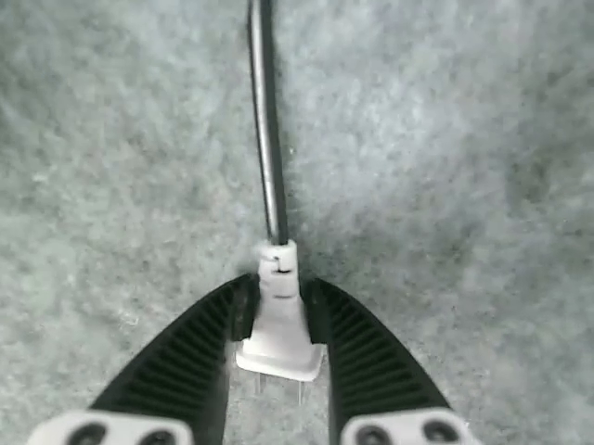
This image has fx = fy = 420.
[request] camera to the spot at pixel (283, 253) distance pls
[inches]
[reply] 4.6 in
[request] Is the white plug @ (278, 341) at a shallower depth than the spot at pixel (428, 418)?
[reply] no
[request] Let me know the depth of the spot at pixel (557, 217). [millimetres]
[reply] 118 mm
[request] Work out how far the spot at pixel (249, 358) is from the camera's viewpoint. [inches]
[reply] 5.0 in
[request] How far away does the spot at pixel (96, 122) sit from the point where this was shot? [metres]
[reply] 0.112 m
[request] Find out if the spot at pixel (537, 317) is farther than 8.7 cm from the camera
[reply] yes
